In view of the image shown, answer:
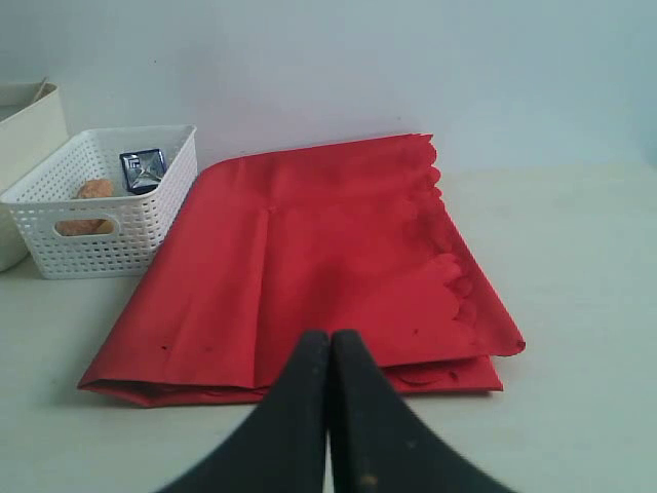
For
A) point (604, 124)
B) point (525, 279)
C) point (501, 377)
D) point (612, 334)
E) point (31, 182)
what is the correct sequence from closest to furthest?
point (501, 377)
point (612, 334)
point (525, 279)
point (31, 182)
point (604, 124)

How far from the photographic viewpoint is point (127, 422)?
1.134ft

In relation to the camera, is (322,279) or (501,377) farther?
(322,279)

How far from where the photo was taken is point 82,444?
0.331 meters

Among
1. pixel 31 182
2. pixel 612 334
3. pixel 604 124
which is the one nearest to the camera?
pixel 612 334

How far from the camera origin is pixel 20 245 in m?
0.531

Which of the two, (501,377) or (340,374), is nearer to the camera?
(340,374)

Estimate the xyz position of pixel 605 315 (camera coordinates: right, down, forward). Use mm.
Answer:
(230, 75, 422)

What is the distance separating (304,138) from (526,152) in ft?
0.980

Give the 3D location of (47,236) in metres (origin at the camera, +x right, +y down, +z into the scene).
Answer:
(-0.262, 0.010, 0.479)

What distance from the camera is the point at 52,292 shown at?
48.8 centimetres

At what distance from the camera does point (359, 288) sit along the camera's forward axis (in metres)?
0.437

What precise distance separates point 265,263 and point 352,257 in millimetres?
86

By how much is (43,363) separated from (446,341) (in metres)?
0.312

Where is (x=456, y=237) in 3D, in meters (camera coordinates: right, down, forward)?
(0.129, 0.012, 0.501)

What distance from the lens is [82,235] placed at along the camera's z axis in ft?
1.579

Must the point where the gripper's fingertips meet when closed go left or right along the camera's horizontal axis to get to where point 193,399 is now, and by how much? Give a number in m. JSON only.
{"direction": "left", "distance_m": 0.095}

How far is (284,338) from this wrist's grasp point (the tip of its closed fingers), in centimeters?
28.6

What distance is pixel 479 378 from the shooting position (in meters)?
0.352

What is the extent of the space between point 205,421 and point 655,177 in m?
0.619

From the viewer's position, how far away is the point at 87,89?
2.121 feet

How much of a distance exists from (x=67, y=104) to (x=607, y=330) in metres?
0.655

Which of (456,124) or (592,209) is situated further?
(456,124)

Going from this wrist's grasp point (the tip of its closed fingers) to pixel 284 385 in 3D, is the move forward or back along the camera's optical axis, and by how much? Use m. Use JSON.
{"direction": "back", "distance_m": 0.031}

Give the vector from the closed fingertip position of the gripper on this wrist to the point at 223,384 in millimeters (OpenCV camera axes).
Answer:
(-74, 78, 237)

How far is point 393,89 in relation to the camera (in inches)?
25.29

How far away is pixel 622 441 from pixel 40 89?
0.697 metres
